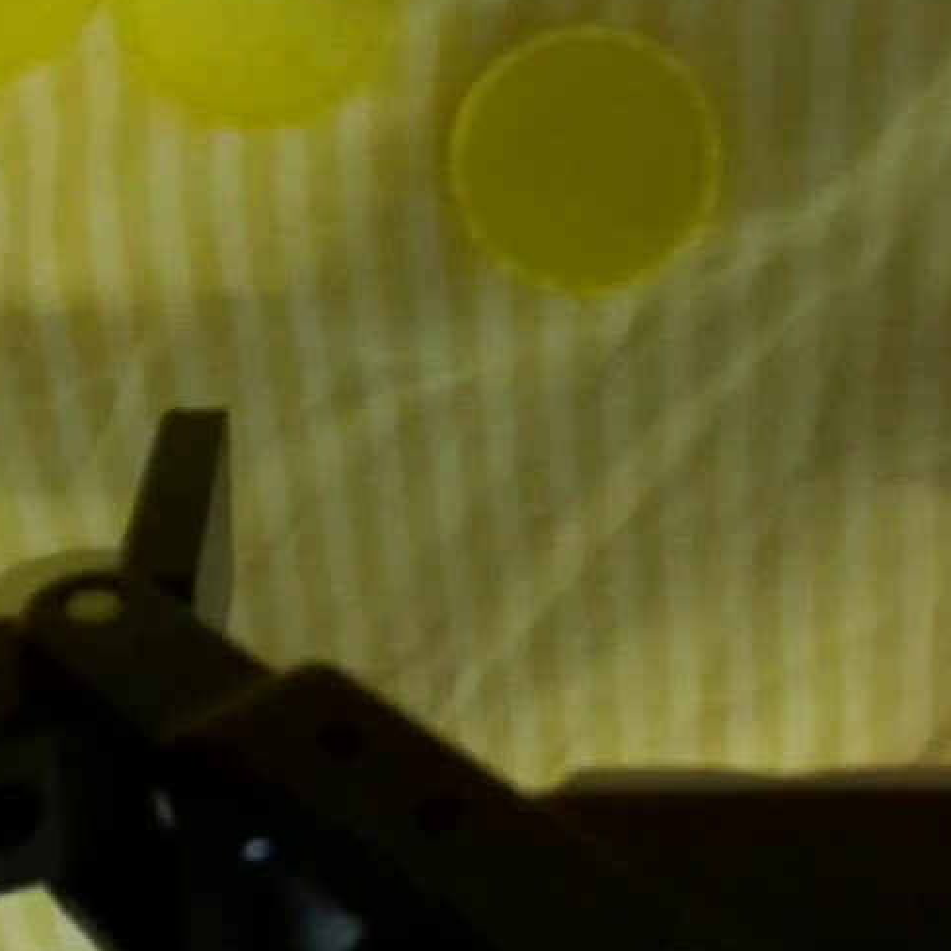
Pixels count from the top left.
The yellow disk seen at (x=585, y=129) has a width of three centimetres.
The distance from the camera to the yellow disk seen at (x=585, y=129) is seventeen centimetres.
